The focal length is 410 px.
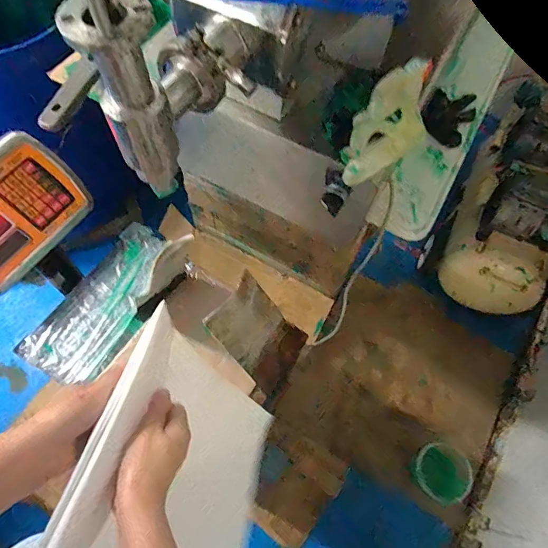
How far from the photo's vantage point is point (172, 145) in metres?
0.31

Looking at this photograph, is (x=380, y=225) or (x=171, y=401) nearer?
(x=171, y=401)

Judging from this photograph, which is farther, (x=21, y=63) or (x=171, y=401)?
(x=21, y=63)

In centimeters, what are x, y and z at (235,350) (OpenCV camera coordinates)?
(-5.4, 10.6, 56.5)

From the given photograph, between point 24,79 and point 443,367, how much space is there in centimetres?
132.5

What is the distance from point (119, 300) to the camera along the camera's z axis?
0.74 meters

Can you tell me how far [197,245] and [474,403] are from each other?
941 mm

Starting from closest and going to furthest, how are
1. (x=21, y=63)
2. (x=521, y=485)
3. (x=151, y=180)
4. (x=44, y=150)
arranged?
(x=151, y=180) → (x=44, y=150) → (x=21, y=63) → (x=521, y=485)

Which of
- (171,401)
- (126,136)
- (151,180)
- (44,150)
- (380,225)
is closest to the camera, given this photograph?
(126,136)

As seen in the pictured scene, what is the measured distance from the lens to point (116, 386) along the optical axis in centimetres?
39.7

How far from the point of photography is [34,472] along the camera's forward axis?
341mm

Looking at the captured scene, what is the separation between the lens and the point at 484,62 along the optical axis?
28.79 inches

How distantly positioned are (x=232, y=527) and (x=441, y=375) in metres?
0.92

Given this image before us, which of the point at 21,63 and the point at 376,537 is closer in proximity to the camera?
the point at 21,63

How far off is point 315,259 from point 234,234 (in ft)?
0.75

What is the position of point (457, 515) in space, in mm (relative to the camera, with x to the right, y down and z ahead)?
(474, 622, 1053)

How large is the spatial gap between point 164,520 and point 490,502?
3.359 ft

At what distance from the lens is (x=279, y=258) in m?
1.08

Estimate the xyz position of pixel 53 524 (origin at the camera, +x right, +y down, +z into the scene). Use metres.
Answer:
(-0.184, 0.209, 0.341)

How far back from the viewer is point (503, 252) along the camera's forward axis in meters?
1.02

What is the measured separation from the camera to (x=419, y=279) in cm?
129.8

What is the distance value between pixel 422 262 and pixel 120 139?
1173mm

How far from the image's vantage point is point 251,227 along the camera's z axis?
996 millimetres
